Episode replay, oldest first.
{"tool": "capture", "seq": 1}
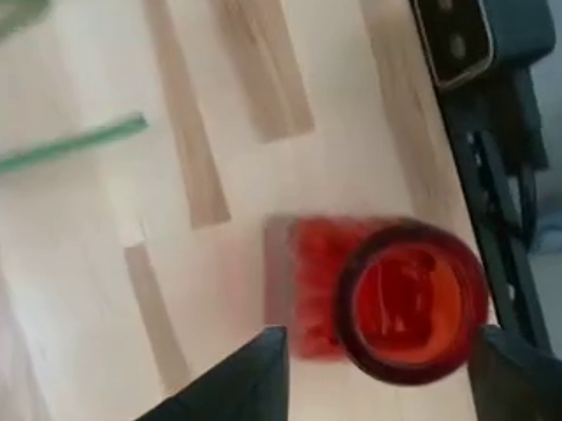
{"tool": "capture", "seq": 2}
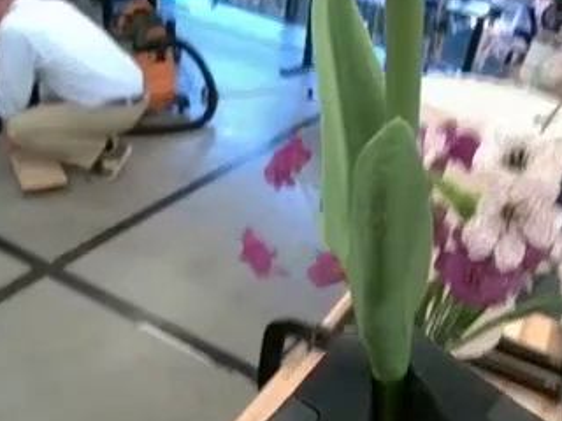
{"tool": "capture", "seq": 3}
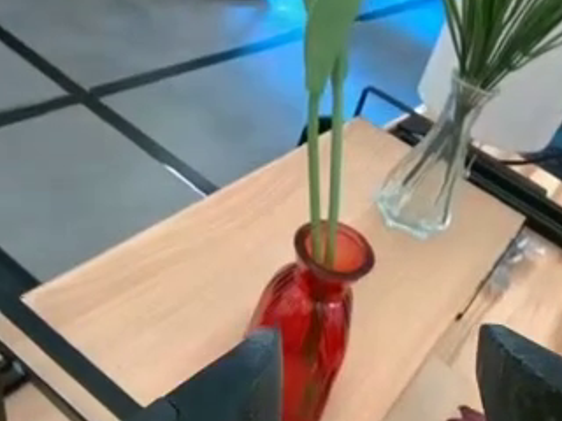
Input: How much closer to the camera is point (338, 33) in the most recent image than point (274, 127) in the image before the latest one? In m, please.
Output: 3.627m
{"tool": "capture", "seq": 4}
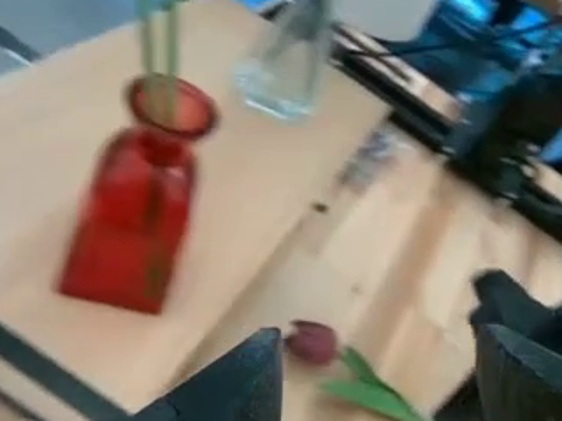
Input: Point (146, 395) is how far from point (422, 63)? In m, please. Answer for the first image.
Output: 0.180m
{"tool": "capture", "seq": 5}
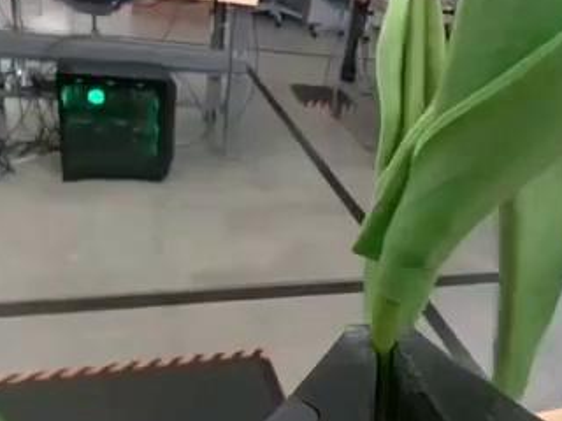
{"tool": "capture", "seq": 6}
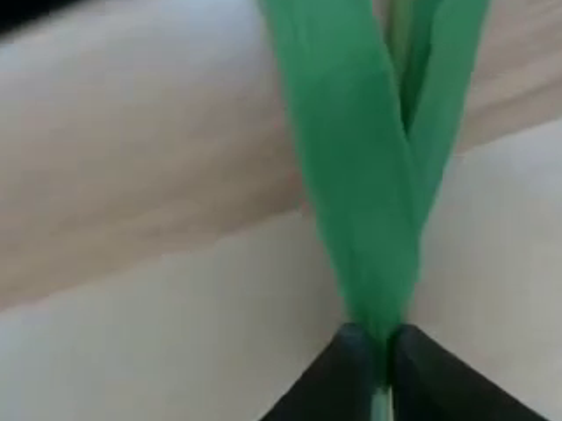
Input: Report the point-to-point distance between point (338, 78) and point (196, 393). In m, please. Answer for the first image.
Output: 0.188m
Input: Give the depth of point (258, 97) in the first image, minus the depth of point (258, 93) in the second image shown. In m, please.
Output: -4.156m
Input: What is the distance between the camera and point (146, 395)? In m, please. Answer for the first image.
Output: 0.226m
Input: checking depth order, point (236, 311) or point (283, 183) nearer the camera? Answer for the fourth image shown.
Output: Point (283, 183)
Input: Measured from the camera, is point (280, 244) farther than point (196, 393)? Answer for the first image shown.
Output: Yes
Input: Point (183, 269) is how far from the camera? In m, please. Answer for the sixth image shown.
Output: 0.111m
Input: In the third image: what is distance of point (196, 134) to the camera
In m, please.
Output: 2.313m
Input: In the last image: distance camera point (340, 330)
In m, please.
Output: 0.107m
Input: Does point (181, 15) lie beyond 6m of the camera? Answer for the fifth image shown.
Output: No
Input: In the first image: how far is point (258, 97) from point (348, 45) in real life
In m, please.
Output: 0.045m
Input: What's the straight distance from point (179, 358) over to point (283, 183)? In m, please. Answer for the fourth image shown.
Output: 0.161m
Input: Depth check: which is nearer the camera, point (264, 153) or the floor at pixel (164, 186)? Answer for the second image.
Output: The floor at pixel (164, 186)
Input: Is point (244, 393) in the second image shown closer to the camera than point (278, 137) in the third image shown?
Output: Yes
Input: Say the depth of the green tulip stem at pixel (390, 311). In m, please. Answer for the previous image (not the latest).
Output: 0.097m
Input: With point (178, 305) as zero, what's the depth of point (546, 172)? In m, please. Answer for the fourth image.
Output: 0.606m
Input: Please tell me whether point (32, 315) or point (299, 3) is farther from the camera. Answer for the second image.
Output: Point (299, 3)
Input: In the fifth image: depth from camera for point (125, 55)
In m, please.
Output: 2.739m
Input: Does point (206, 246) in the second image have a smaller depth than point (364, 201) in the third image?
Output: No
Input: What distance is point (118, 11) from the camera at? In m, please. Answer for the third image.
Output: 2.958m
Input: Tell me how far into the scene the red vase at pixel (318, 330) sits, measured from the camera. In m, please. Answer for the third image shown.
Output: 0.266m
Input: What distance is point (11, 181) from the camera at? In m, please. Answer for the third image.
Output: 1.864m
